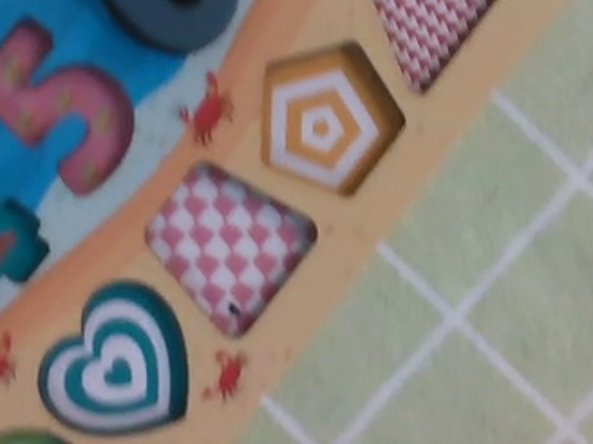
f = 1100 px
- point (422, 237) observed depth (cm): 28
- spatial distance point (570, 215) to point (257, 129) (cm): 8
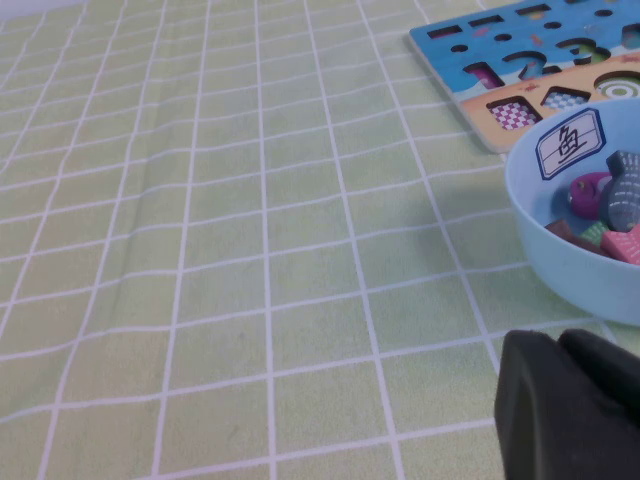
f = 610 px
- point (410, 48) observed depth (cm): 48
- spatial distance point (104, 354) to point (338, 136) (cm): 21
